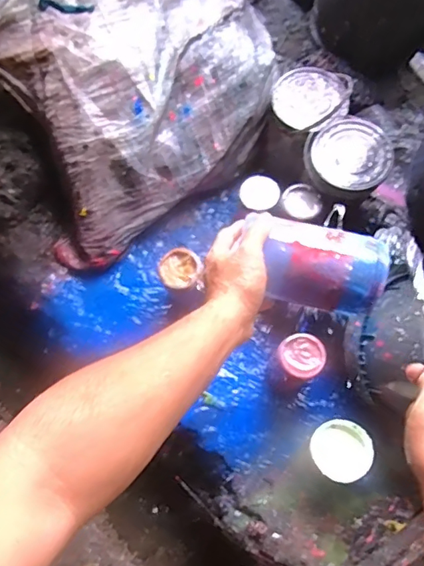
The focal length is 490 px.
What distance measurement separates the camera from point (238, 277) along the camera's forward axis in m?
0.505

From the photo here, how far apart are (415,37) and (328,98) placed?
14.67 inches

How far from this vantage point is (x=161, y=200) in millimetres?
1207

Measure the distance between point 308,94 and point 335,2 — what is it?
1.014ft

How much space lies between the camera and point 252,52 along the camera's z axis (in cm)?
114.8

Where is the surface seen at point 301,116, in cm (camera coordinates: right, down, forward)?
(20.7, -38.6, 117.1)

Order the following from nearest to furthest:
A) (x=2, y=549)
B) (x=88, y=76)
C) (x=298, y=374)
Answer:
(x=2, y=549), (x=298, y=374), (x=88, y=76)

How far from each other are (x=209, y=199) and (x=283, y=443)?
0.647 meters

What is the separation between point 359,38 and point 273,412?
3.180 feet

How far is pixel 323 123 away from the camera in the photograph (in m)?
1.132

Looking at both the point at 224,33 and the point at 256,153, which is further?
the point at 256,153

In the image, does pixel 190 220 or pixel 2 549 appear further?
pixel 190 220

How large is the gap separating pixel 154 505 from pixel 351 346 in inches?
30.23

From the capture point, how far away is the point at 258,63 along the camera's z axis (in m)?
1.138

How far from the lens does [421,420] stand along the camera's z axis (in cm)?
42.6

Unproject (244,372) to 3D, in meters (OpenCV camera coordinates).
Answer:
(0.076, 0.214, 1.156)

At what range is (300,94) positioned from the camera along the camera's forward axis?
118.9 cm

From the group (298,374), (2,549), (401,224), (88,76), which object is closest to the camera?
(2,549)

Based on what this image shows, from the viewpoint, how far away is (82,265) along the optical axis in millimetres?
1213

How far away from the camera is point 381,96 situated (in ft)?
4.639

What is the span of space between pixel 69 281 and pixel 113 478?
2.997 ft

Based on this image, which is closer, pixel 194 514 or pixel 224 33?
pixel 224 33

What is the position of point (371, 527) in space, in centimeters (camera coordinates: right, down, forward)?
(34.0, 52.1, 103.5)
